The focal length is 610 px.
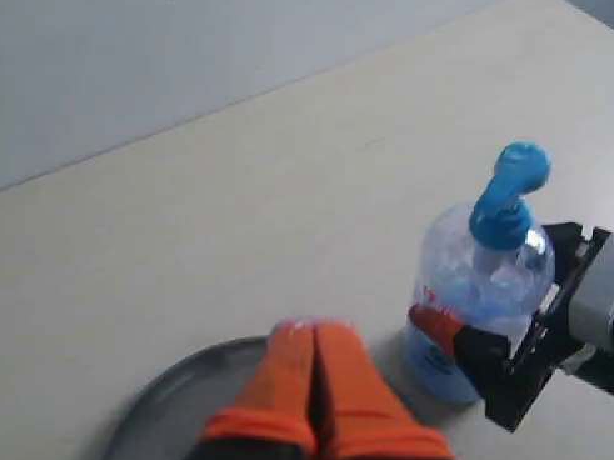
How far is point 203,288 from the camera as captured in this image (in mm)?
575

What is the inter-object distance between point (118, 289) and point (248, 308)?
0.12 m

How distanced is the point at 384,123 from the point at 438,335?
40.5 cm

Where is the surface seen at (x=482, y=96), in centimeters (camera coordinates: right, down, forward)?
(22.5, -17.2, 78.7)

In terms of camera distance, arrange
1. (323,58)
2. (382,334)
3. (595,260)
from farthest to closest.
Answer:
1. (323,58)
2. (382,334)
3. (595,260)

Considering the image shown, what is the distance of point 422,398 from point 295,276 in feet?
0.52

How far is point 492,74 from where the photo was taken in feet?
2.69

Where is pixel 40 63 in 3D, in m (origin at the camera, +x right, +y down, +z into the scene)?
(-0.240, -0.151, 0.557)

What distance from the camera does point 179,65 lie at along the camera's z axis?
2.135ft

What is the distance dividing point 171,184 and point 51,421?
263 millimetres

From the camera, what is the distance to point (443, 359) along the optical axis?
1.467 ft

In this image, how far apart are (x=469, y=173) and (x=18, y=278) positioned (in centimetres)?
47.7

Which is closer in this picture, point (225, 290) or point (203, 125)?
point (225, 290)

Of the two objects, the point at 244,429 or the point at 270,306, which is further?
the point at 270,306

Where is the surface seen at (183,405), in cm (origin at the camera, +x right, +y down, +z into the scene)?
(-9.9, 14.0, 50.0)

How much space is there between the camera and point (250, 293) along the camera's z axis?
57.6 centimetres

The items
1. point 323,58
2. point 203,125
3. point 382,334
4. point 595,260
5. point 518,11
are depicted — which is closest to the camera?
point 595,260

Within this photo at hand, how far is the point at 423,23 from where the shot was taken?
850 mm

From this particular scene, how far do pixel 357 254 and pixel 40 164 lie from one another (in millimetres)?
337

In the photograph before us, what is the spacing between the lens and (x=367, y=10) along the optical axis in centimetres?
76.2

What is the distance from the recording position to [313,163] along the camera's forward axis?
27.19 inches

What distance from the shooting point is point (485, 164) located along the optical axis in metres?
0.71

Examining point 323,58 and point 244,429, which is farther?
point 323,58
